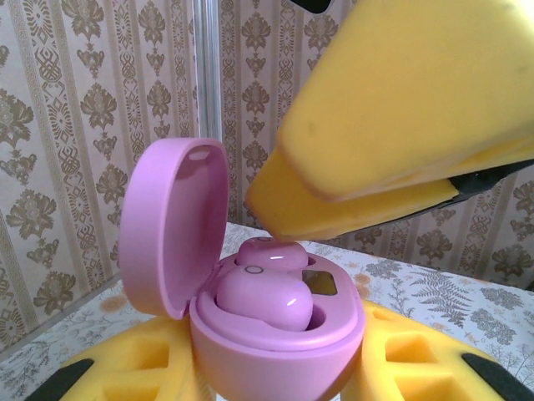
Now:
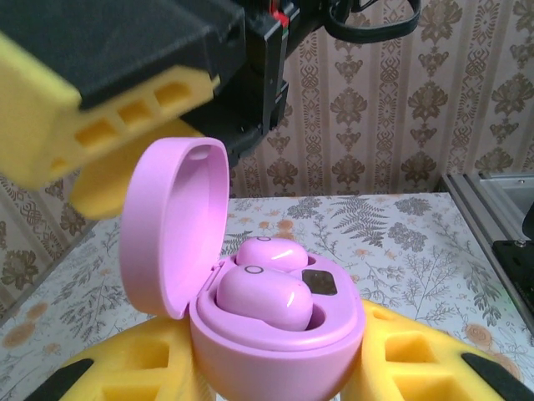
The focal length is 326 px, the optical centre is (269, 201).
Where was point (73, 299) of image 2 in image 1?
hidden
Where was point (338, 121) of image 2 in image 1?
hidden
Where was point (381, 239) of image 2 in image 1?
[462, 320]
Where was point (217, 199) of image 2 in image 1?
moved
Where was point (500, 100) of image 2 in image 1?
out of view
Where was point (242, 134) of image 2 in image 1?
moved
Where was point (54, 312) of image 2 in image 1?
hidden
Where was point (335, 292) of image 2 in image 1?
on the gripper
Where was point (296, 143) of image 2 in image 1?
hidden
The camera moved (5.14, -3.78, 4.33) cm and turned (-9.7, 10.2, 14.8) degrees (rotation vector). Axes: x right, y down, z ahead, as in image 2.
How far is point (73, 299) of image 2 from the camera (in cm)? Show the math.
Same point in image 1: hidden, so can't triangulate
Depth ≈ 50.0 cm
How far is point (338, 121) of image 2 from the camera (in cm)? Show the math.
Same point in image 1: hidden, so can't triangulate
Depth ≈ 63.1 cm
